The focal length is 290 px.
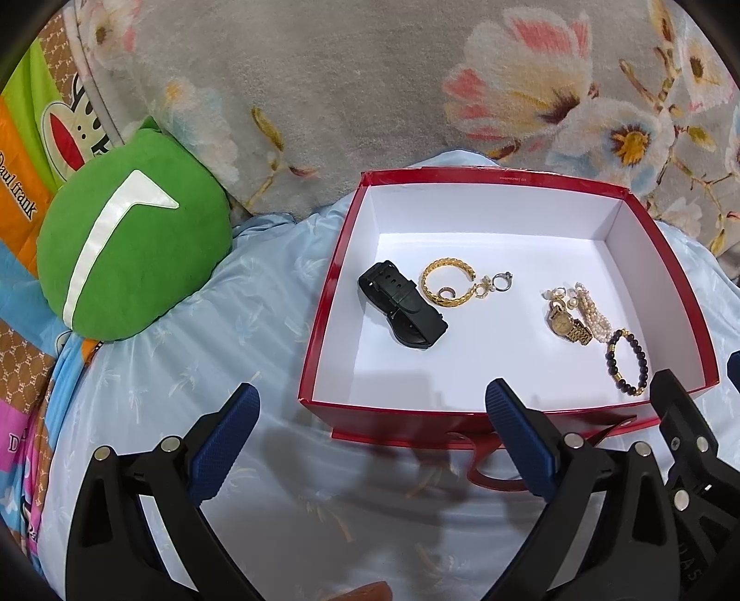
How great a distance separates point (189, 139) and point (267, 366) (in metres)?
0.332

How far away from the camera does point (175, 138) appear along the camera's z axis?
0.984 ft

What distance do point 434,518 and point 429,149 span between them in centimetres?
37.9

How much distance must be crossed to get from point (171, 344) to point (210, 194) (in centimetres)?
21.9

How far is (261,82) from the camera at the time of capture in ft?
0.778

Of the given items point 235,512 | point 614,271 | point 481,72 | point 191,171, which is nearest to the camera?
point 235,512

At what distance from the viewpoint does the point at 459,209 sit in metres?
0.298

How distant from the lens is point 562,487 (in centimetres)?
4.5

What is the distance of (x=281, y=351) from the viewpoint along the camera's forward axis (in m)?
0.273

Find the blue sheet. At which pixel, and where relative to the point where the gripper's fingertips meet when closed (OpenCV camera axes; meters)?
[194, 351], offset (-0.206, 0.025, 0.154)

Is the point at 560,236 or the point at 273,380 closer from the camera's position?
the point at 273,380

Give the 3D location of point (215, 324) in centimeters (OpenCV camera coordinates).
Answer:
(-18.5, 3.0, 30.5)

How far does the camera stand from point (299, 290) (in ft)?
0.998

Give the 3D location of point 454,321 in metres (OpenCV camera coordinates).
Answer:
(0.079, 0.020, 0.258)

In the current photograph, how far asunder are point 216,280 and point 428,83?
0.363m

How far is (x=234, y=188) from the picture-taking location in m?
0.373

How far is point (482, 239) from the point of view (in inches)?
12.36

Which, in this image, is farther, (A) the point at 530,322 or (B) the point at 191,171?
(B) the point at 191,171
